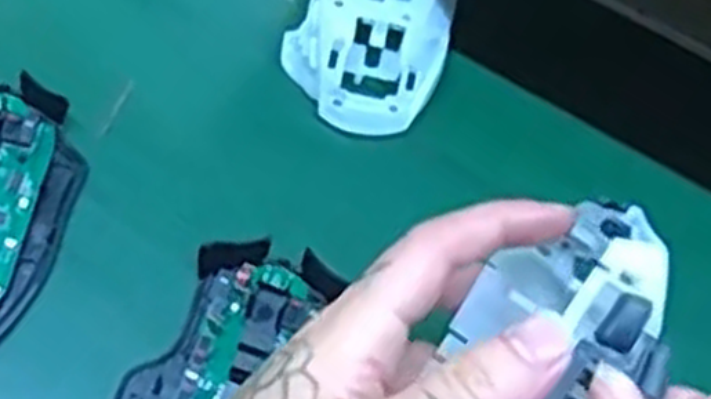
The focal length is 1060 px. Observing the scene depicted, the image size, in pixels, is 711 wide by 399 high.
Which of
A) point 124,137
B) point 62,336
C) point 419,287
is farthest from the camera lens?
point 124,137

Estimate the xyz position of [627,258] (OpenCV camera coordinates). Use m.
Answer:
(0.071, 0.015, 0.291)

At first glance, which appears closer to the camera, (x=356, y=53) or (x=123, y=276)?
(x=123, y=276)

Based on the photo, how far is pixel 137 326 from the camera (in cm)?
37.7

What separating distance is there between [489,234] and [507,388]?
0.172 ft

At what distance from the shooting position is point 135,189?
16.06 inches

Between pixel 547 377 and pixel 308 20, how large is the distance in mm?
215

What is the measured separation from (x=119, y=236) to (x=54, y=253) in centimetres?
2.5

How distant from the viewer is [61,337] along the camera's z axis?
0.370 metres

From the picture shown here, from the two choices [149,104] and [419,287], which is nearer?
[419,287]

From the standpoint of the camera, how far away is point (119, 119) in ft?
1.382

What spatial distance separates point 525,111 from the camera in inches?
18.32

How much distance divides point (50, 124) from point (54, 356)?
0.314ft

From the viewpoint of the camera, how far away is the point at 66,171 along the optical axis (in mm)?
402

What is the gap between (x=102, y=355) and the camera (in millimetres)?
368

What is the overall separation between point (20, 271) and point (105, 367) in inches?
1.92

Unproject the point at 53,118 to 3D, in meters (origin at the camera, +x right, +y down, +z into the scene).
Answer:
(-0.120, -0.032, 0.412)

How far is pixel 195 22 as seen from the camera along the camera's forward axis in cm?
50.6

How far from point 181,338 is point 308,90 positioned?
0.393 ft

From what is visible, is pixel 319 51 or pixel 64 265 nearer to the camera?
pixel 64 265

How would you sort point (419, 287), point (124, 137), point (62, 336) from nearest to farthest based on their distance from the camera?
point (419, 287)
point (62, 336)
point (124, 137)

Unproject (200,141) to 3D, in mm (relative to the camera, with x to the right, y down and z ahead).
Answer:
(-63, -23, 426)

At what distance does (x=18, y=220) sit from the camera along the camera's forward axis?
0.384 meters
